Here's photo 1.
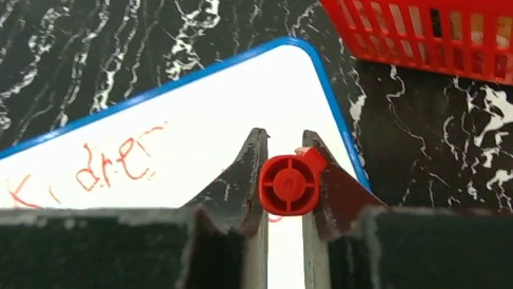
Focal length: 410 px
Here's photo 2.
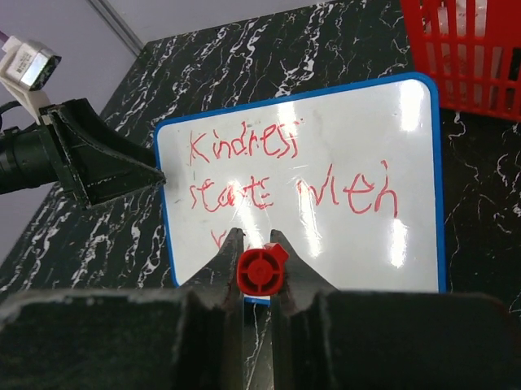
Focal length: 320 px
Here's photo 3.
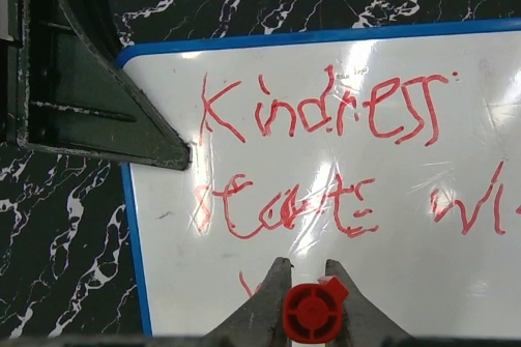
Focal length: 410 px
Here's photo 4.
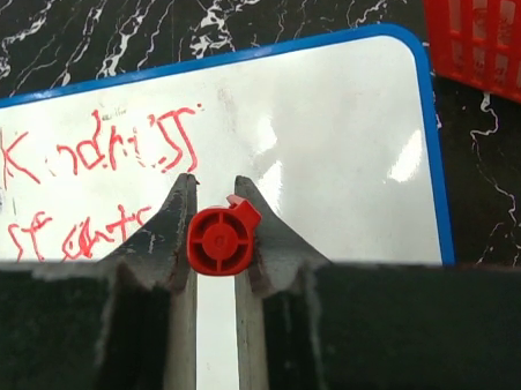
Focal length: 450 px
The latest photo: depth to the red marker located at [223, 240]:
94 millimetres
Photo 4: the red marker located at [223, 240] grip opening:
13 millimetres
